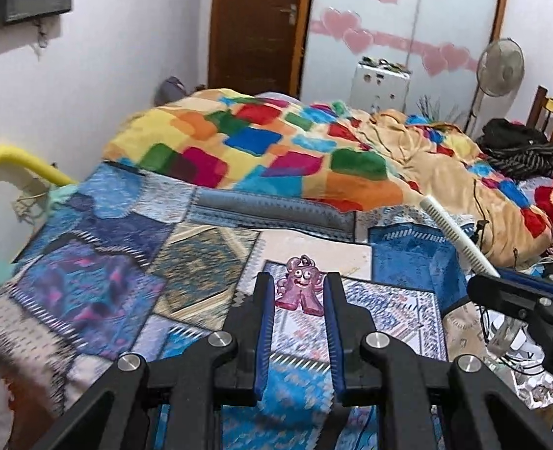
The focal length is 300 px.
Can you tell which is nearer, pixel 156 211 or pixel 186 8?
pixel 156 211

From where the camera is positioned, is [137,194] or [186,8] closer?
[137,194]

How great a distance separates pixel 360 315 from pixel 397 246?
58.3 centimetres

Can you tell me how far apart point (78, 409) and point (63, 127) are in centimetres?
152.2

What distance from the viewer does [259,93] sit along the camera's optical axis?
8.954 feet

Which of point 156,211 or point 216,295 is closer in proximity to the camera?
point 216,295

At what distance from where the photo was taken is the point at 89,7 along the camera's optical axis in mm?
967

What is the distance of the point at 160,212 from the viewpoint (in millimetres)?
715

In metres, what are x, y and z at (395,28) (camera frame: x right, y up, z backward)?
(0.833, 1.399, -1.701)

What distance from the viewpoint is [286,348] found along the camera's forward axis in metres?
0.408

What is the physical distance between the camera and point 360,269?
530 mm

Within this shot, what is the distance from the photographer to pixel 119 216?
0.645 meters

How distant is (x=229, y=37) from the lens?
2.422m

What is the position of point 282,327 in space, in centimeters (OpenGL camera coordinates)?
(0.8, -15.4, -43.4)

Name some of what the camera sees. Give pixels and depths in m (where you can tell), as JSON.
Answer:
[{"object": "bed", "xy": [202, 264], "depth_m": 0.527}, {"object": "pink figure keychain", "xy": [300, 289]}]

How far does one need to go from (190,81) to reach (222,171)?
2243mm

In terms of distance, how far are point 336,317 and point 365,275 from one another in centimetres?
45.6

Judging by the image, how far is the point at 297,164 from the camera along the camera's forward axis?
2.417 ft
